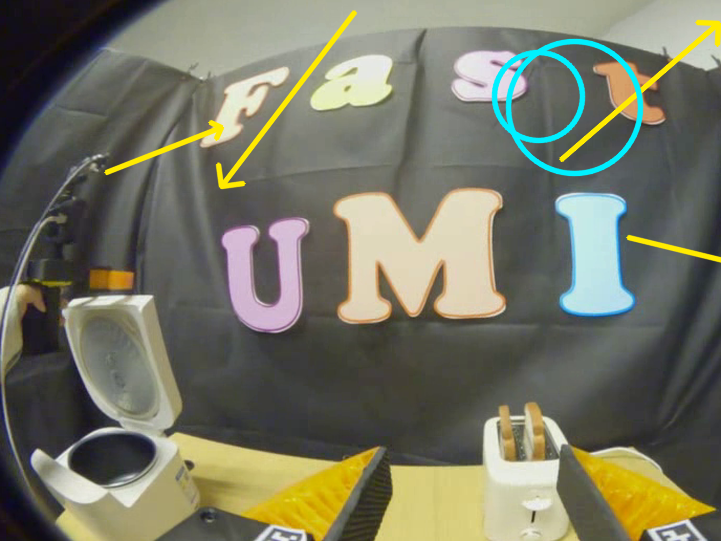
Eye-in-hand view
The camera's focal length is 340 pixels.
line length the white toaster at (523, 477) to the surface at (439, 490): 27.9 cm
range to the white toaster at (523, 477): 29.6 cm
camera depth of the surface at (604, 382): 52.6 cm
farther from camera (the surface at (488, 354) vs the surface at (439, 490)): the surface at (488, 354)
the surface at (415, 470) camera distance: 58.7 cm
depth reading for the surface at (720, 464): 30.6 cm
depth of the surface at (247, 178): 88.3 cm
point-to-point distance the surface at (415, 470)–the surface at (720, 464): 77.7 cm
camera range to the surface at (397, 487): 52.9 cm
